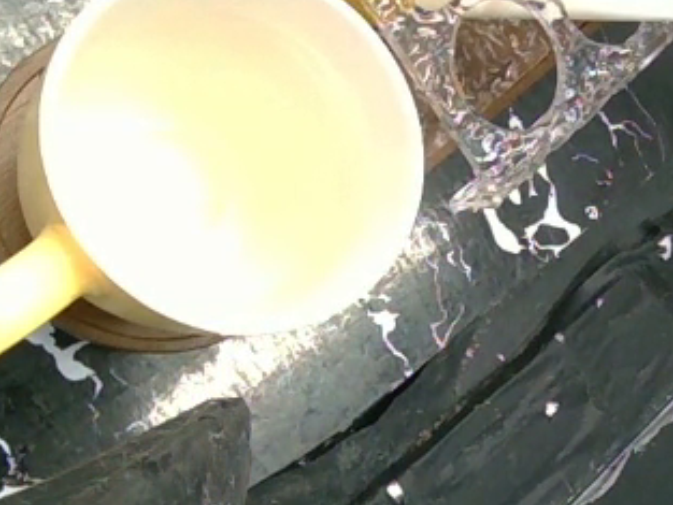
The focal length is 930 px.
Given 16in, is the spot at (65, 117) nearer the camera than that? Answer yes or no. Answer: yes
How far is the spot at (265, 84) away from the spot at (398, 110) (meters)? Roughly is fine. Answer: Straight line: 0.03m.
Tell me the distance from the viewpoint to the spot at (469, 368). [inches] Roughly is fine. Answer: The spot at (469, 368) sits about 15in away.
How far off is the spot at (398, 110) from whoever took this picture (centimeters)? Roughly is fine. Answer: Depth: 22cm.
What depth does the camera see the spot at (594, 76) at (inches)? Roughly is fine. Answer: About 11in.
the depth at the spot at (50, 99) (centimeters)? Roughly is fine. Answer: 19cm or so.
